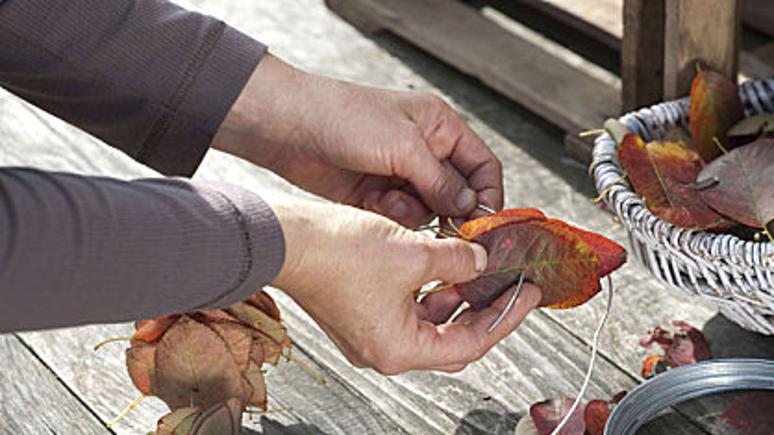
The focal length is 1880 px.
The autumn leaf located at (x=539, y=258) — how long is it (m)? Tell me briefly.
Probably 0.093 m.
I'd like to know the width of the autumn leaf located at (x=539, y=258). Give it in m. Tell me briefly.
roughly 0.052 m
